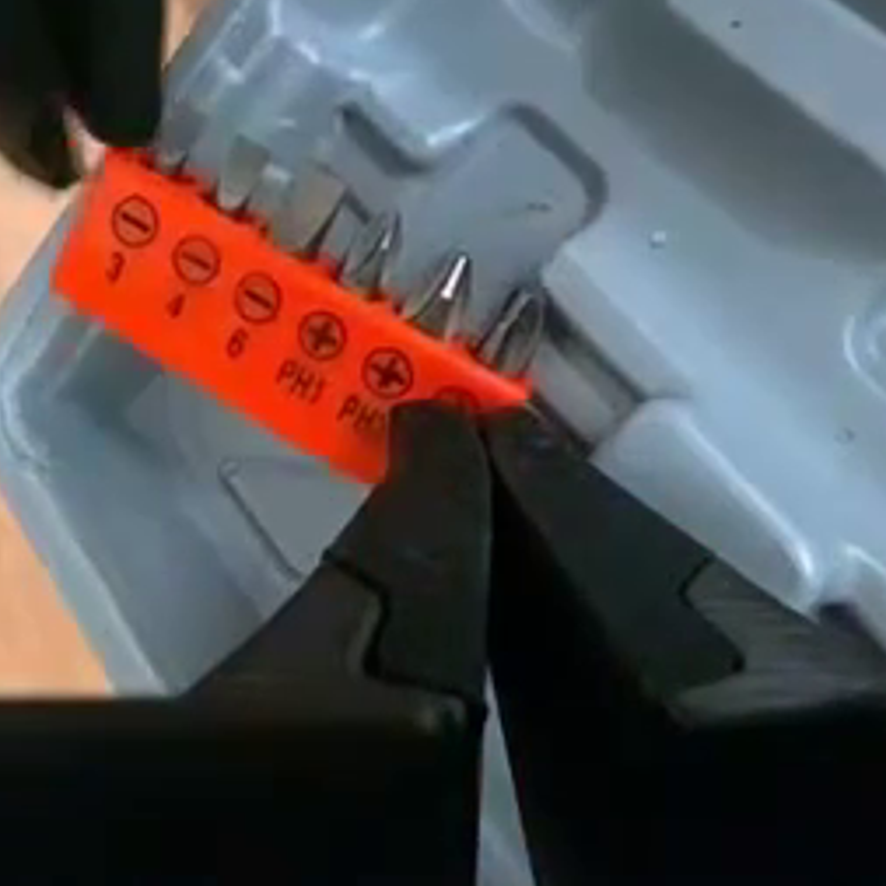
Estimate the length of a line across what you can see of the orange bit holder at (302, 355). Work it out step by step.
True size ≈ 1.6 cm
Opposite edges: (238, 408), (320, 269)
Size in pixels = √((320 − 238)² + (408 − 269)²) = 161 px
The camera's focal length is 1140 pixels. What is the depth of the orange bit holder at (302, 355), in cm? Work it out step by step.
Distance = focal length × true size ÷ size in pixels = 1140 × 1.6 ÷ 161 = 11.3 cm
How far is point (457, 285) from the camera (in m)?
0.110
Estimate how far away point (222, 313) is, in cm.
11.2
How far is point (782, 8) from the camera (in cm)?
9.9
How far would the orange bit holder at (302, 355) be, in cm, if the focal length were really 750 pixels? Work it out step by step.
Distance = focal length × true size ÷ size in pixels = 750 × 1.6 ÷ 161 = 7.5 cm
